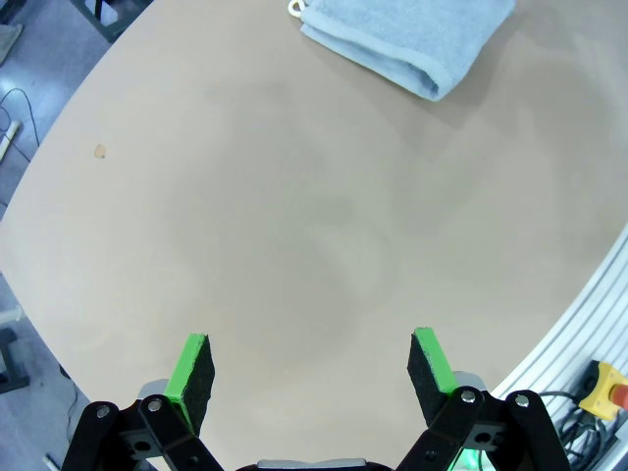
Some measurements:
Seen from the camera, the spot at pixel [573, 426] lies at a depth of 416 mm.
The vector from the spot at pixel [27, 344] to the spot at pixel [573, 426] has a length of 2142 mm.
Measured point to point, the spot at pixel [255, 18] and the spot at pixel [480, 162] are 277 mm apart.
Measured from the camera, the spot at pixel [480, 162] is 313 mm away.
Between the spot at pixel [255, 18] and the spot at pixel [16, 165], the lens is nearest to the spot at pixel [255, 18].
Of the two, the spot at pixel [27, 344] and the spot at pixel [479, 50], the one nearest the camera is the spot at pixel [479, 50].
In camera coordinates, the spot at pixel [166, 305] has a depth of 349 mm.
